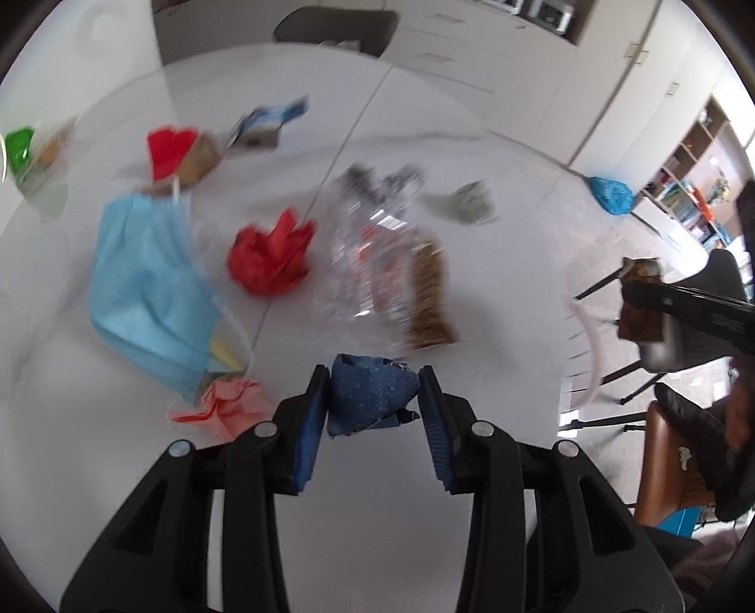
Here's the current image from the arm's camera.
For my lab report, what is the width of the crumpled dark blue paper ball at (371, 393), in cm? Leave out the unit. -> 3.1
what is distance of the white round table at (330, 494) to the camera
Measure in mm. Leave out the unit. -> 152
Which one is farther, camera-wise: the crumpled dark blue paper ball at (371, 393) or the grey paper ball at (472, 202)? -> grey paper ball
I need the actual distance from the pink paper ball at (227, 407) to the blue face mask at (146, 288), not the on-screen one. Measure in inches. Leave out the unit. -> 3.2
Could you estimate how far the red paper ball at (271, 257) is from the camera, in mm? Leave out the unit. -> 170
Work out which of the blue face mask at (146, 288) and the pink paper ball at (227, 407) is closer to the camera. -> blue face mask
